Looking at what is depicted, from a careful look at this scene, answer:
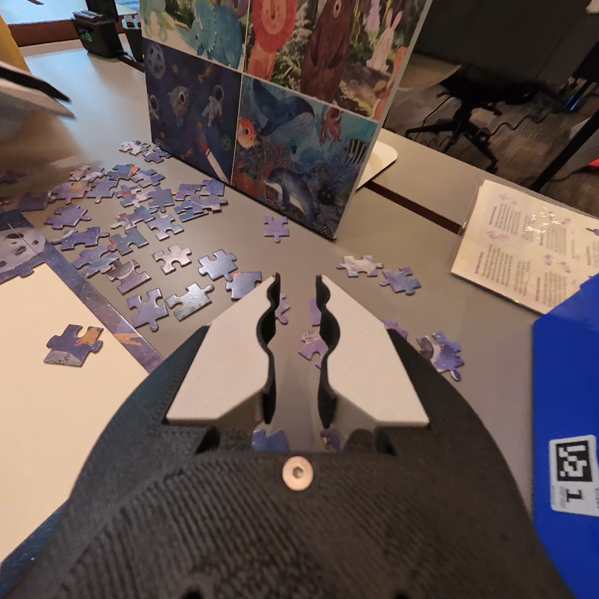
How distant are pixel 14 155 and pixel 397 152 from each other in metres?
0.528

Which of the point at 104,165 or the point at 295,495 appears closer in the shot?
the point at 295,495

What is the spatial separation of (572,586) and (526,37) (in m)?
0.320

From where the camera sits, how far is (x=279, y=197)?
0.942 ft

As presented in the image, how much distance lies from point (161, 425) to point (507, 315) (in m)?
0.294

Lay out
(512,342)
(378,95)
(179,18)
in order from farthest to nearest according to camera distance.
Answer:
(179,18), (512,342), (378,95)

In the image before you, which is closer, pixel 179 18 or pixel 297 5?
pixel 297 5

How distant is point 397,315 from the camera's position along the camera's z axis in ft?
0.760

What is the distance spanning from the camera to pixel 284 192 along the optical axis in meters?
0.281

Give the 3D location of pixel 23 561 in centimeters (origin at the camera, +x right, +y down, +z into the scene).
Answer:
(-14.2, 13.5, 13.0)

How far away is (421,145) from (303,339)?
40.8cm

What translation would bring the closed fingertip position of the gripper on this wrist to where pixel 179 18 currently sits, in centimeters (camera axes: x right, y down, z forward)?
(-12.3, -27.2, 10.4)

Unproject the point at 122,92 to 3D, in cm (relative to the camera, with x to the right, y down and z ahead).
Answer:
(-31.2, -36.6, 44.4)

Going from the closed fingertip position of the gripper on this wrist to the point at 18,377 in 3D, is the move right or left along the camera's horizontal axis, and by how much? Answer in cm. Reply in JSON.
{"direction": "left", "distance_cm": 19.8}

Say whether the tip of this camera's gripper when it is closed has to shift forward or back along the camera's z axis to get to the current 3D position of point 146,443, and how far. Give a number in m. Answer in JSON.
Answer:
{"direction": "back", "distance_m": 0.094}

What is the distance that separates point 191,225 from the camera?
0.276 meters

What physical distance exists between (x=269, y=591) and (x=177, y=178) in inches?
14.85

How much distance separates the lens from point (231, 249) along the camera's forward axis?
26.1cm

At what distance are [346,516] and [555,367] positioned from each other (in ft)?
0.760

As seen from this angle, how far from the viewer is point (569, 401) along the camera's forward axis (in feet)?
0.538

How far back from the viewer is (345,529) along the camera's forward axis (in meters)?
0.043

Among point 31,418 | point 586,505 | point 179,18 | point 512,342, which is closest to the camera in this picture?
point 586,505

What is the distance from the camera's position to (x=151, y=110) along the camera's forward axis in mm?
328

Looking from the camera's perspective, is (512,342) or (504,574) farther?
(512,342)

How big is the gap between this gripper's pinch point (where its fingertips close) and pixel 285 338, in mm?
75

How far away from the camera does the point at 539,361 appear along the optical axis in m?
0.206

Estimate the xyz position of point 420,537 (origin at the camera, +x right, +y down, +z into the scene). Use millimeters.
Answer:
(20, 40, 42)
